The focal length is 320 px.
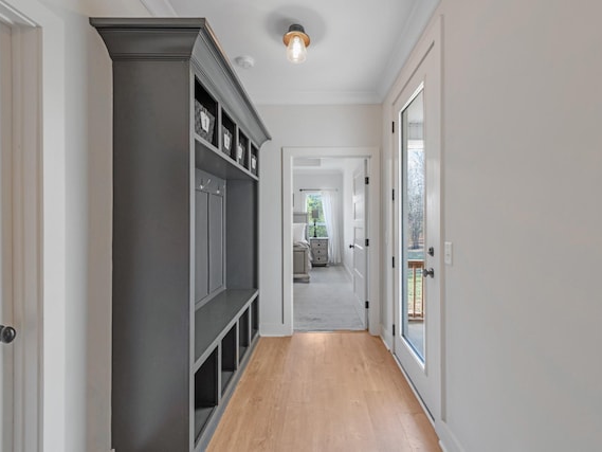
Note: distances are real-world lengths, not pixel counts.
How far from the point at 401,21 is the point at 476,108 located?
3.93 feet

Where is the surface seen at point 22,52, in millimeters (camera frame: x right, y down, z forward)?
(-999, -625, 1199)

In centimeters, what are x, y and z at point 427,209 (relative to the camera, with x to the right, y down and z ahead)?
(81, -11, 197)

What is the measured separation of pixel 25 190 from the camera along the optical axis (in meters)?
1.21

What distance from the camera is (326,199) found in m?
8.59

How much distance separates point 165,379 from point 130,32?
1.56 meters

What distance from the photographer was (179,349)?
148 centimetres

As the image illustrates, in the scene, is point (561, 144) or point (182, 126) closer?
point (561, 144)

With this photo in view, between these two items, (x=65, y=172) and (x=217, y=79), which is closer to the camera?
(x=65, y=172)

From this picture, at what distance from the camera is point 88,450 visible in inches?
59.2

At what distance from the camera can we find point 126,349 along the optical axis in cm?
150

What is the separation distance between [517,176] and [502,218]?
17 centimetres

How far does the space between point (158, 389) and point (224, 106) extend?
1.63 m

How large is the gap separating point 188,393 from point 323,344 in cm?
186

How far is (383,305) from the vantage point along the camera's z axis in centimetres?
330

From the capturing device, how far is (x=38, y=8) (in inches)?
47.4

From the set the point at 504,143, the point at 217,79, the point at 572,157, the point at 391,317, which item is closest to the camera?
the point at 572,157

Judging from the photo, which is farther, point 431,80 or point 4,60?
point 431,80

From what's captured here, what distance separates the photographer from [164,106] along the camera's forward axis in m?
1.50

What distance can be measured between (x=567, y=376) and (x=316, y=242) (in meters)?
7.52

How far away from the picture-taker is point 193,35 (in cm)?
142

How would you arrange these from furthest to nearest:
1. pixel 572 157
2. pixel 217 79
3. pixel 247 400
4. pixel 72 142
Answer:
1. pixel 247 400
2. pixel 217 79
3. pixel 72 142
4. pixel 572 157

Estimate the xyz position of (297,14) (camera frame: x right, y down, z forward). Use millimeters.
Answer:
(-16, -1401, 2109)
